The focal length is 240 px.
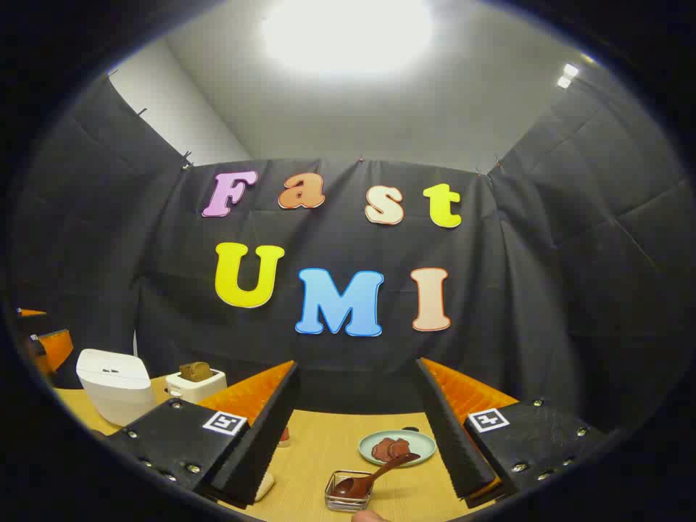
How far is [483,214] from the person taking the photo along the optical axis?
1.046 metres

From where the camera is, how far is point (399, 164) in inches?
46.72

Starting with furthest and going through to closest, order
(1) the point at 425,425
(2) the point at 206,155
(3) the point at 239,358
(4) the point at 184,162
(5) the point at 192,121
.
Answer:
(2) the point at 206,155
(5) the point at 192,121
(4) the point at 184,162
(3) the point at 239,358
(1) the point at 425,425

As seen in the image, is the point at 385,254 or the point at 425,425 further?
the point at 385,254

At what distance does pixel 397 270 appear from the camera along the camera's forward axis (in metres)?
0.963

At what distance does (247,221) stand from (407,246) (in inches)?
30.28

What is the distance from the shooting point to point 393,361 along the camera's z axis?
2.696ft

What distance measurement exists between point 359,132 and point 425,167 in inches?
57.73

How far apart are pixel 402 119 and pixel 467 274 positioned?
1.951 metres

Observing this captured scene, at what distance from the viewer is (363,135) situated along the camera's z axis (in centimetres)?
225.1

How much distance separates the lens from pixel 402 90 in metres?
1.524

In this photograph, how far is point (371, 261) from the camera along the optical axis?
0.980 meters

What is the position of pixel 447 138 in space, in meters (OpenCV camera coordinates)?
(1.053, -1.507, 2.011)

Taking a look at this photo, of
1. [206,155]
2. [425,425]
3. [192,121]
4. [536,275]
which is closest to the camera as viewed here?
[425,425]

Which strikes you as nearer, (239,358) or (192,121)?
(239,358)

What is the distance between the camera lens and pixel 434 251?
0.990 m

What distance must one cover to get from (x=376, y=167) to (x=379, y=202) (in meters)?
0.283

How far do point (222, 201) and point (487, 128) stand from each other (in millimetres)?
2468

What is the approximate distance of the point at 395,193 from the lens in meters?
1.096

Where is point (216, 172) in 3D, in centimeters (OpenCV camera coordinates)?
(-78.1, -59.0, 112.6)

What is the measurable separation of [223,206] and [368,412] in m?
1.274

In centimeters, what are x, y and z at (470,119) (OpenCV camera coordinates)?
(118.9, -160.0, 166.2)
